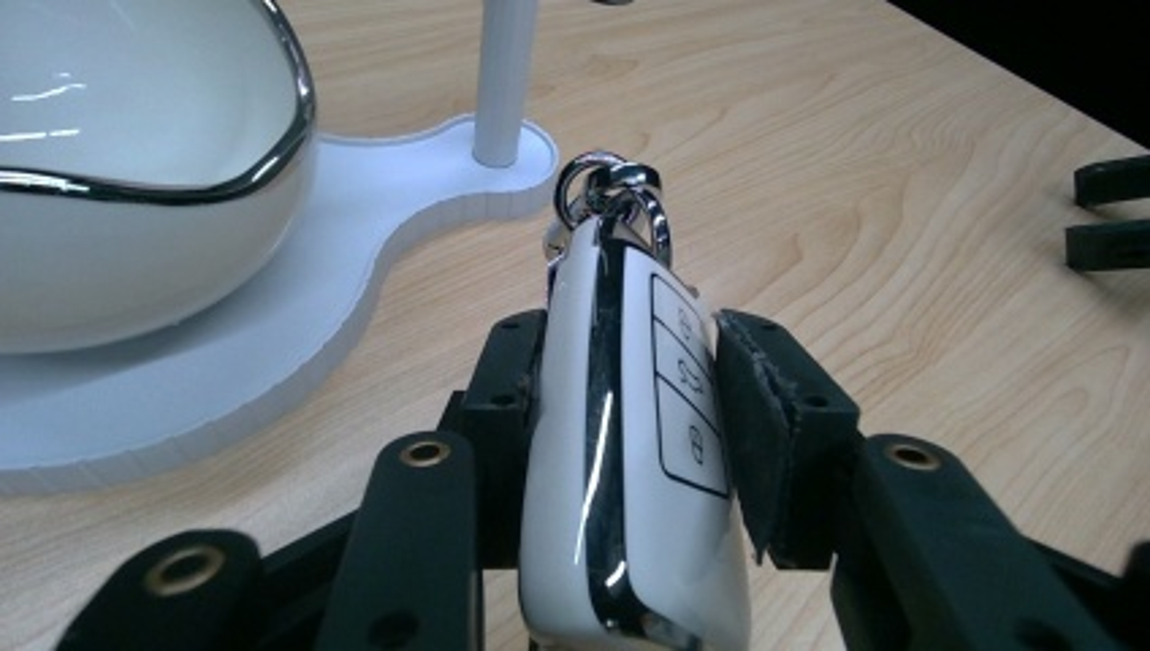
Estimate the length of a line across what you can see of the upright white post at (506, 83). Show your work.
Actual span ≈ 1.9 cm
Edges: (478, 81), (526, 85)
Span in pixels = √((526 − 478)² + (85 − 81)²) = 48 px
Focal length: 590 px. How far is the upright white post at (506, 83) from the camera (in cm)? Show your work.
Distance = focal length × actual span ÷ span in pixels = 590 × 1.9 ÷ 48 = 23.4 cm
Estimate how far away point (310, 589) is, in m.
0.065
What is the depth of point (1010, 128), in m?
0.399
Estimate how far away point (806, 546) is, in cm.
7.8
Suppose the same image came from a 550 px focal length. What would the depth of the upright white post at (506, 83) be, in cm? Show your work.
Distance = focal length × actual span ÷ span in pixels = 550 × 1.9 ÷ 48 = 21.8 cm
